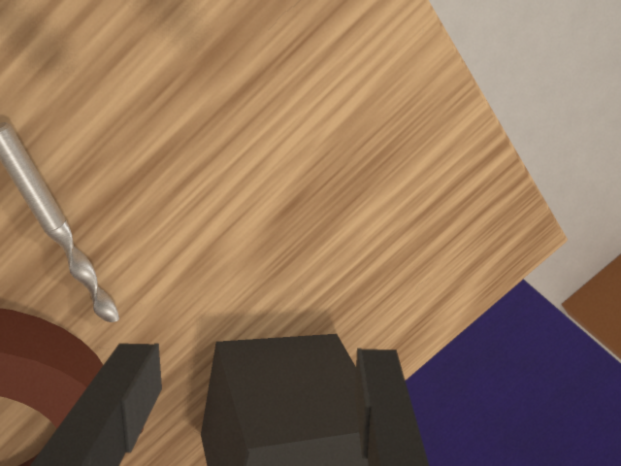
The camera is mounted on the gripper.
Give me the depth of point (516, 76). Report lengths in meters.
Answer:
1.309m.
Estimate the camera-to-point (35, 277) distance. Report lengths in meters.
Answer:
0.196m.
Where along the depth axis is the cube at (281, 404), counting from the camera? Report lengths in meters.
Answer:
0.215m.
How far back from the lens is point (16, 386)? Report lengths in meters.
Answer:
0.189m.
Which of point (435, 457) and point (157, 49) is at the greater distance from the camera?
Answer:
Point (435, 457).
